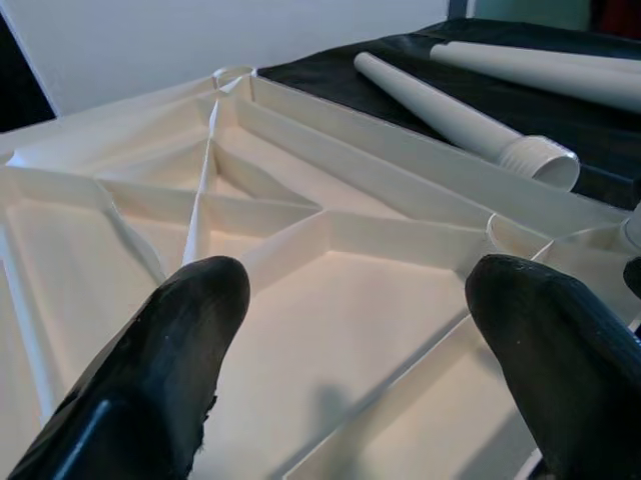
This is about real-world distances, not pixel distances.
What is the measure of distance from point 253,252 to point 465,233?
106 millimetres

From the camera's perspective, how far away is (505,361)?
89 millimetres

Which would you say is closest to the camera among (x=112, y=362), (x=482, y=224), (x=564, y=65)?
(x=112, y=362)

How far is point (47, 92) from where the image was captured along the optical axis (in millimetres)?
480

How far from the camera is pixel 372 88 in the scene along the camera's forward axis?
1.701 ft

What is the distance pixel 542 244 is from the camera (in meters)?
0.206

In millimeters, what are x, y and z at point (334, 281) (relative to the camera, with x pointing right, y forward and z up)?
(5, 213, -22)

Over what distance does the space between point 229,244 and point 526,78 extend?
0.408 meters

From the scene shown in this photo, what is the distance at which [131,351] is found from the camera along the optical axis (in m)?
0.062

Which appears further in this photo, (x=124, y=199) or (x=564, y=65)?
(x=564, y=65)

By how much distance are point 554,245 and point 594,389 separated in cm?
16.2

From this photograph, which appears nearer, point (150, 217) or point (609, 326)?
point (609, 326)

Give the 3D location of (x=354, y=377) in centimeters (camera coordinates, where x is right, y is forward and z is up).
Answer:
(1.2, 16.6, -5.6)

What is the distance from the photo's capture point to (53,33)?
46.1 cm

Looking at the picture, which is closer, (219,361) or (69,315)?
(219,361)

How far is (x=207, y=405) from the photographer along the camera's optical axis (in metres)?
0.083

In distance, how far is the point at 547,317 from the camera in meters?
0.072

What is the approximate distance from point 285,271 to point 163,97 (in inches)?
10.50

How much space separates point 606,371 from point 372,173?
0.221 metres

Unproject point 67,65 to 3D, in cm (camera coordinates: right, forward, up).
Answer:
(-30.3, 48.0, 20.6)

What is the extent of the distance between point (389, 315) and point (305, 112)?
0.220m

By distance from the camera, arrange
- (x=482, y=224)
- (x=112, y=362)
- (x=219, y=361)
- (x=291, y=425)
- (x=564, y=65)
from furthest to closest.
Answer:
(x=564, y=65), (x=482, y=224), (x=291, y=425), (x=219, y=361), (x=112, y=362)

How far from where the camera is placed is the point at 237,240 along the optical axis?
253mm
